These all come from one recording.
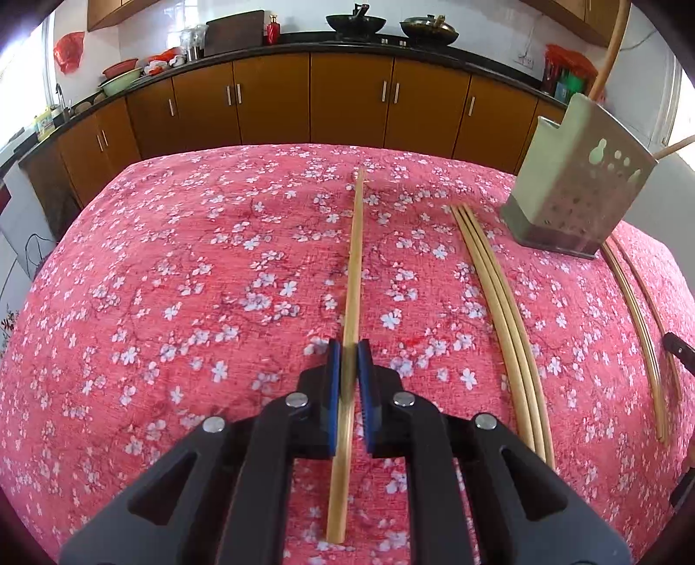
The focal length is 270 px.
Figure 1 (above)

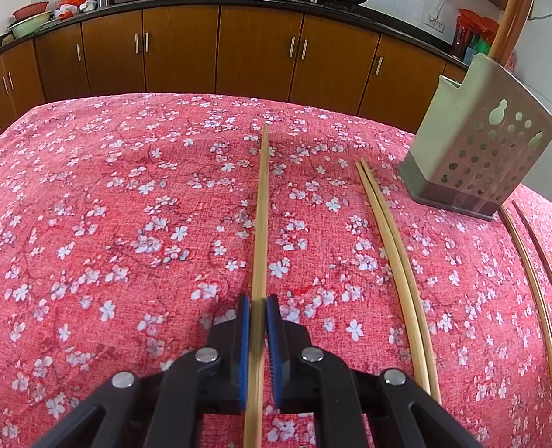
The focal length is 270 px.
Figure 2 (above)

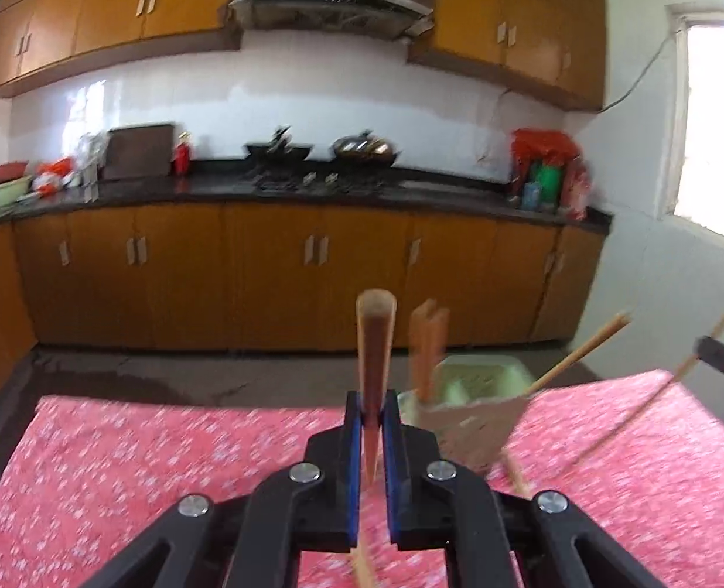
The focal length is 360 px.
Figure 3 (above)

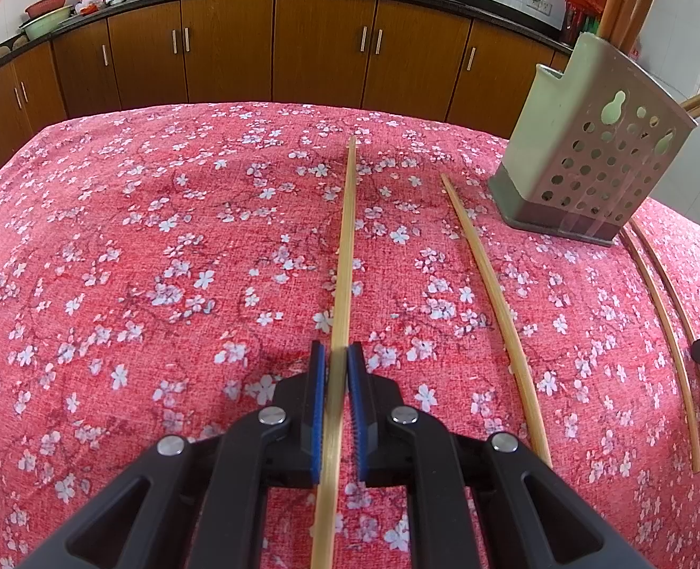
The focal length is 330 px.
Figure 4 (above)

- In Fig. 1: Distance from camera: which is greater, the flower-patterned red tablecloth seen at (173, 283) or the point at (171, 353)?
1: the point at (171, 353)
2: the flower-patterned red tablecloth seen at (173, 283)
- 2
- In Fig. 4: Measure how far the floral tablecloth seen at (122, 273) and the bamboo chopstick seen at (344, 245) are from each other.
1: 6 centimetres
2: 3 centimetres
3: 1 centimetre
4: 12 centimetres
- 4
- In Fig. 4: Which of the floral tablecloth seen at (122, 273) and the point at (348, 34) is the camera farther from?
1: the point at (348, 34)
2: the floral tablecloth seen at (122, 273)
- 1
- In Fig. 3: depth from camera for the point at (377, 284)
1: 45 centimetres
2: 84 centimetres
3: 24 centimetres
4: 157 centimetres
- 4
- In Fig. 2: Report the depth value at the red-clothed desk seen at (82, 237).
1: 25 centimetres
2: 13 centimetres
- 2
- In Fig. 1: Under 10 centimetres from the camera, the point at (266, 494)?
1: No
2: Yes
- 2
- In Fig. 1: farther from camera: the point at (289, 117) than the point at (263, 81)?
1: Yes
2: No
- 1
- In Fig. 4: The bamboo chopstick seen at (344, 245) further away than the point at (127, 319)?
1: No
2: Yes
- 2
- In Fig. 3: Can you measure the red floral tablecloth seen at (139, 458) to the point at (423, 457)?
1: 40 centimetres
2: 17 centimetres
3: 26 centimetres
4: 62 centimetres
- 1
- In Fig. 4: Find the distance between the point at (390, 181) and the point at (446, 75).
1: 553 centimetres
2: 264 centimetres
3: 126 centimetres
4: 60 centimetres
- 3
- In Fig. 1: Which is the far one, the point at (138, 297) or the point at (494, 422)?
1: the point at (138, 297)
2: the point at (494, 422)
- 1
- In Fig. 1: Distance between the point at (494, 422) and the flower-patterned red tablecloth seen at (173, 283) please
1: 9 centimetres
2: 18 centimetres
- 2
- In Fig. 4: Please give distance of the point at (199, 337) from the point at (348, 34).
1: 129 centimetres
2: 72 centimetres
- 1
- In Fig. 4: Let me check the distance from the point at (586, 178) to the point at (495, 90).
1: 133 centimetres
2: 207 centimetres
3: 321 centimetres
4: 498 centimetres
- 1
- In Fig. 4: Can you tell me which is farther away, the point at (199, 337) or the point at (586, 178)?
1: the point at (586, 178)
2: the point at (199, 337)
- 1
